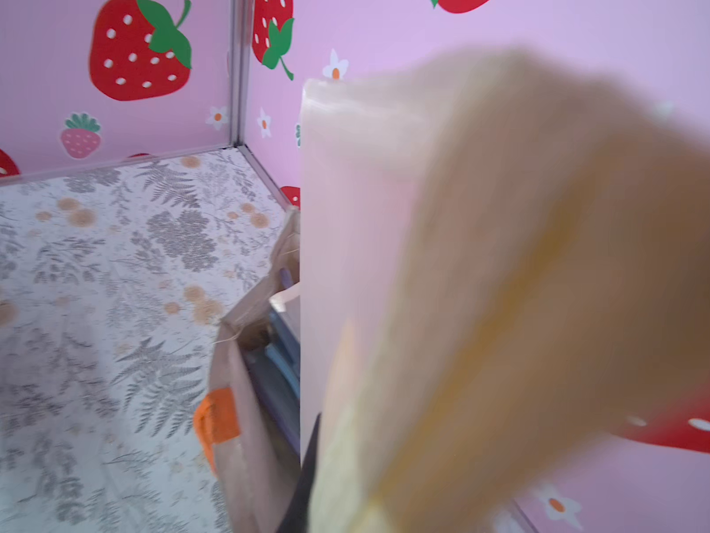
Q1. If I'm looking through this camera, how far away is pixel column 153, row 503?
A1. That's 0.332 m.

Q2. Work out how far pixel column 208, row 472 is from the camera's viewpoint.
A2. 0.366 m from the camera.

Q3. Say whether pixel column 666, row 440 is located less than 0.1 m from the camera that shot this.
A3. No

Q4. Is pixel column 629, row 481 further away from the camera than pixel column 100, row 64?
A4. No

Q5. In the actual world, pixel column 666, row 440 is how far from pixel column 208, row 472?
A5. 0.506 m or so.

Q6. Find the distance between pixel column 202, row 28 and the camera.
A6. About 0.565 m from the camera.

Q7. What's the depth to pixel column 161, row 196?
A7. 0.572 m or so.

Q8. Find the distance between pixel column 629, row 481 and pixel column 153, row 503.
A8. 0.544 m

